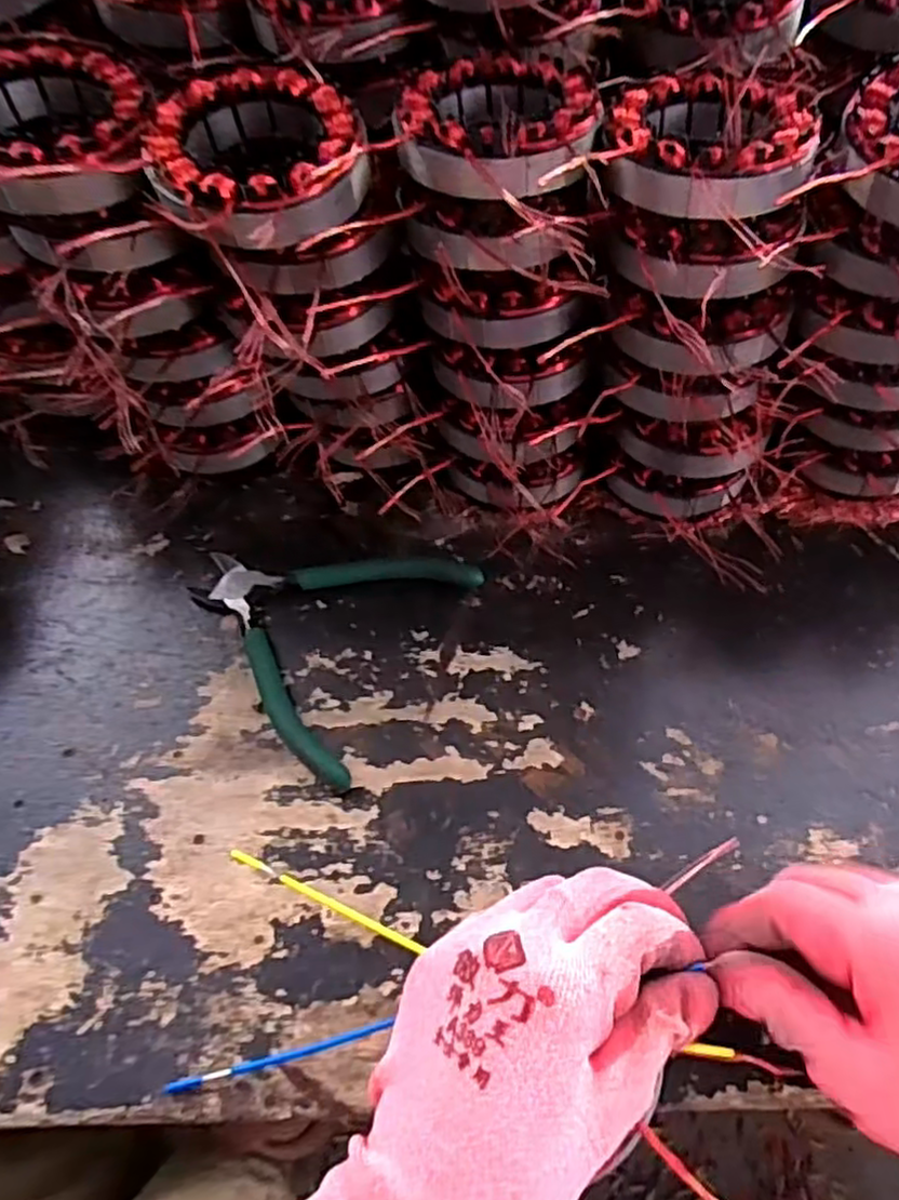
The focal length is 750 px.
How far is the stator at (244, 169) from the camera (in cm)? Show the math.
Edge pixels: (143, 158), (370, 158)
True span ≈ 9.4 cm
Span in pixels = 370 − 143 = 227 px
Distance from the camera = focal length × true span ÷ span in pixels = 750 × 9.4 ÷ 227 = 31.1 cm
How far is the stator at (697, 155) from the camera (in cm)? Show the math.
Edge pixels: (600, 152), (817, 152)
True span ≈ 9.0 cm
Span in pixels = 817 − 600 = 217 px
Distance from the camera = focal length × true span ÷ span in pixels = 750 × 9.0 ÷ 217 = 31.1 cm
